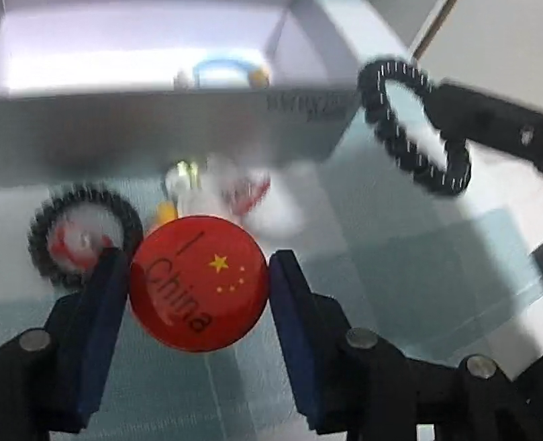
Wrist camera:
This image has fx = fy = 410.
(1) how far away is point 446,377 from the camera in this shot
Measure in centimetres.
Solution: Approximately 8.0 centimetres.
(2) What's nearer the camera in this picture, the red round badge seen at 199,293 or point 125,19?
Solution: Pretty sure it's the red round badge seen at 199,293.
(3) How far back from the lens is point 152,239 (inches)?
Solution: Estimated at 4.9 inches.
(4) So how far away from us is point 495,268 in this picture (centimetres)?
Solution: Point 495,268 sits about 24.4 centimetres away.
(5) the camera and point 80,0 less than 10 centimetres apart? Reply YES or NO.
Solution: NO
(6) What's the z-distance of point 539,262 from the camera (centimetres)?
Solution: I'd estimate 26.2 centimetres.
